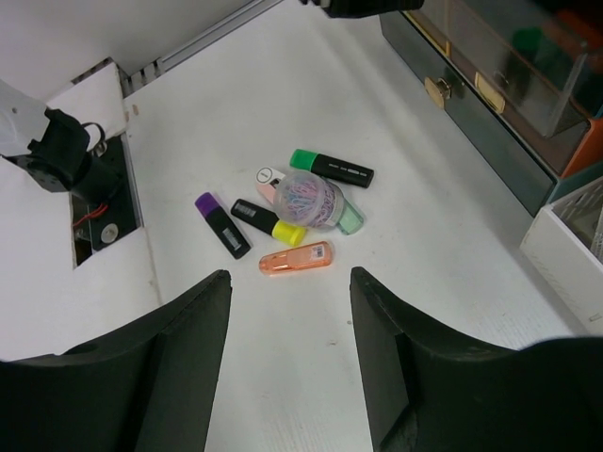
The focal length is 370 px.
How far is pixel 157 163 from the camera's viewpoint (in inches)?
22.08

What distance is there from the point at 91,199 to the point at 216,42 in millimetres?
332

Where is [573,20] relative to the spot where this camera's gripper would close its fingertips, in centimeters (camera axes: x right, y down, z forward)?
(15.4, -13.4, 5.4)

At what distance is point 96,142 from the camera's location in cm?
62.0

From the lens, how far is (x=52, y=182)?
0.479m

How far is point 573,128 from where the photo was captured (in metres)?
0.243

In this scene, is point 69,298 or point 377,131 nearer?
point 377,131

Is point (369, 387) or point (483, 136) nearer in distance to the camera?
point (369, 387)

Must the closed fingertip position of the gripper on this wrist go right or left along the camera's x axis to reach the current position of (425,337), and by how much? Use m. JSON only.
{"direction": "right", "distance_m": 0.031}

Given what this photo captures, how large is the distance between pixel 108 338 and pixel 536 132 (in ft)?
1.035

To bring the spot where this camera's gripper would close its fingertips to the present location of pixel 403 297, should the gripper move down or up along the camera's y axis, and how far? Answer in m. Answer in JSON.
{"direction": "down", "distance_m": 0.049}

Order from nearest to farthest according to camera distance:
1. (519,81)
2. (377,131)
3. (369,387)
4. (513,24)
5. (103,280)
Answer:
(369,387) < (513,24) < (519,81) < (377,131) < (103,280)

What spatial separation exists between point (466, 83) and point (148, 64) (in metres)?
0.601

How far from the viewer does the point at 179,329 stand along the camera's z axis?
88mm

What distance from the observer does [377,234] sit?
405mm

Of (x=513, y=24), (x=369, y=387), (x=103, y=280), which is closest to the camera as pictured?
(x=369, y=387)

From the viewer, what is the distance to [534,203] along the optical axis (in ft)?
1.114

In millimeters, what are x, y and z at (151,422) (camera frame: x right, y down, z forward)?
(-29, 37, 71)

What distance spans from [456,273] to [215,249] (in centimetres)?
28.0

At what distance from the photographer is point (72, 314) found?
49.8 centimetres

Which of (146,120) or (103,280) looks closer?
(103,280)

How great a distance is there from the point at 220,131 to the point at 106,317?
0.976ft

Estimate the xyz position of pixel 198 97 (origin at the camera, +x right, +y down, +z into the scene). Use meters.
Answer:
(-0.168, -0.209, 0.591)

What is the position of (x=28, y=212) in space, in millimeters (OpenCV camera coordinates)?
(-461, -27, 618)

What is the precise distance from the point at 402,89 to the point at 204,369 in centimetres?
44.8

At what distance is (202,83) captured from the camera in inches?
23.72

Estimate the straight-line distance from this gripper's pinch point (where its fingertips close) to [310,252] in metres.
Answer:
0.260
